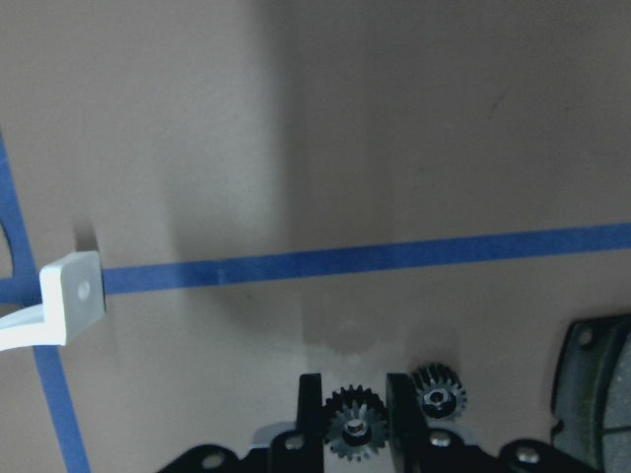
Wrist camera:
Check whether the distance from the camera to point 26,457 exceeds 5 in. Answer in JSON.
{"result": true}

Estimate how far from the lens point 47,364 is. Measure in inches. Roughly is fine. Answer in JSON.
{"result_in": 7}

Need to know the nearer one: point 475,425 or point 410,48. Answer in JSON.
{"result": "point 410,48"}

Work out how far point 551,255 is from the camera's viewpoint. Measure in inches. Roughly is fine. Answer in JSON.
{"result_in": 7}

